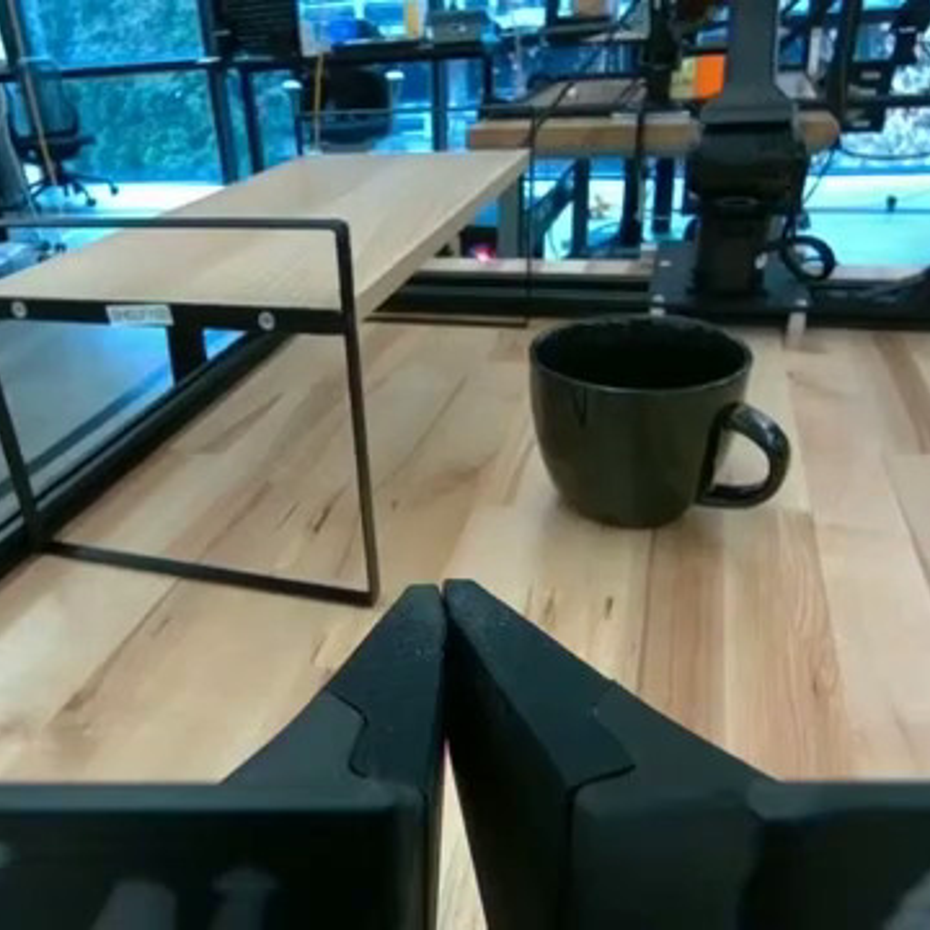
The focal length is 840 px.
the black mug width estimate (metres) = 0.10
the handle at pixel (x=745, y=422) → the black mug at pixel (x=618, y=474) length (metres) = 0.06
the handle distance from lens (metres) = 0.40
